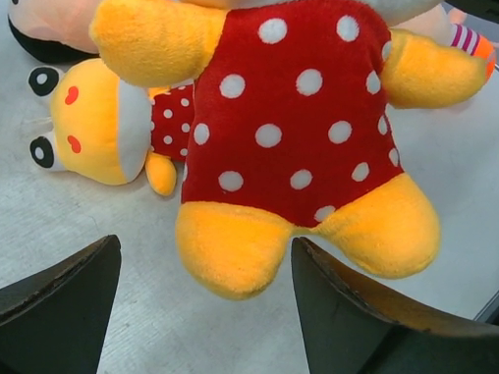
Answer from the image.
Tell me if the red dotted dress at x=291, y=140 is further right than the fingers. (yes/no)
yes
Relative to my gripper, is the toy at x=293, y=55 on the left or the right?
right
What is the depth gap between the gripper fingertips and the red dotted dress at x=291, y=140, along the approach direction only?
0.016 m
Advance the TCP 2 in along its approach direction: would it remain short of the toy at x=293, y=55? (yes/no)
no
